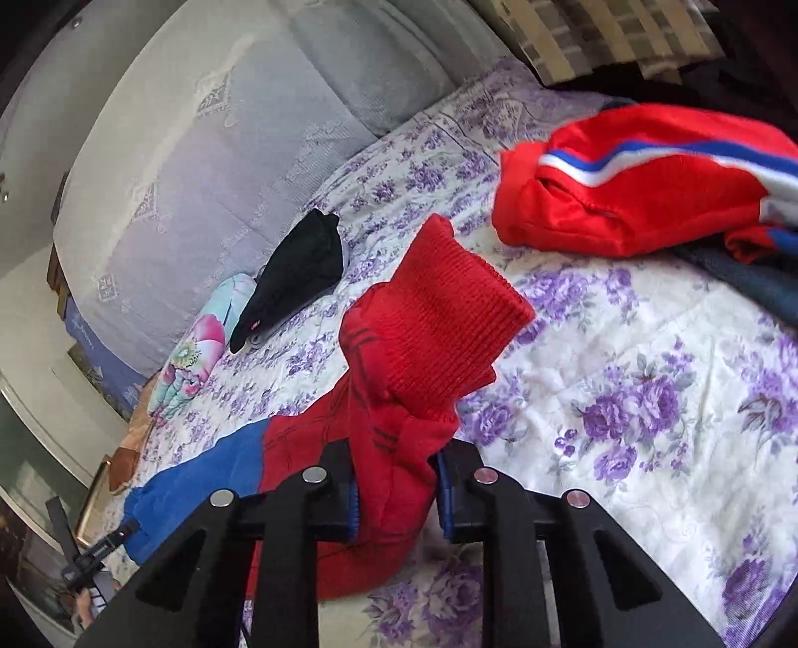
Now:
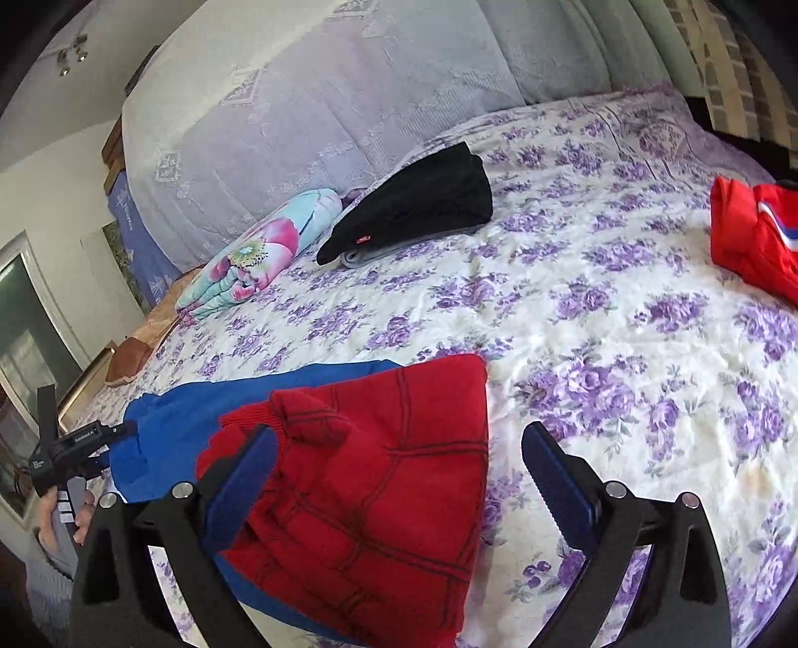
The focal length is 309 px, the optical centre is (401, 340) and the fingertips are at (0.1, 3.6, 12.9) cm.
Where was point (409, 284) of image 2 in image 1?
[278, 358]
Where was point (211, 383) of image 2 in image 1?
[174, 467]
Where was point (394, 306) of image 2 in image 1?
[268, 380]
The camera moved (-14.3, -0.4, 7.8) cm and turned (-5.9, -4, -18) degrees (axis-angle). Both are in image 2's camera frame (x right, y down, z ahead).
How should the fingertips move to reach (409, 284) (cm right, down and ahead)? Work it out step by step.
Same point in image 1: (278, 358)
Lens distortion: too large to triangulate
Depth by eye ≈ 33.2 cm
Right of the camera = (x − centre x) × depth / focal length = (409 − 401) × 33.2 / 309 = 0.9 cm
Down from the camera = (y − centre y) × depth / focal length = (284 − 340) × 33.2 / 309 = -6.0 cm
Offset = (right, down, depth) − fingertips = (0.9, -6.0, 33.2) − (0.1, 3.6, 12.9) = (0.8, -9.6, 20.3) cm
Would the fingertips close on that exact spot? no
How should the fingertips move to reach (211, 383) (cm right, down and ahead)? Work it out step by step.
Same point in image 1: (174, 467)
Lens distortion: too large to triangulate
Depth by eye ≈ 29.4 cm
Right of the camera ≈ -21.1 cm
Down from the camera ≈ 4.8 cm
Offset = (right, down, depth) − fingertips = (-21.1, 4.8, 29.4) − (0.1, 3.6, 12.9) = (-21.2, 1.2, 16.5) cm
Would the fingertips close on that exact spot? no
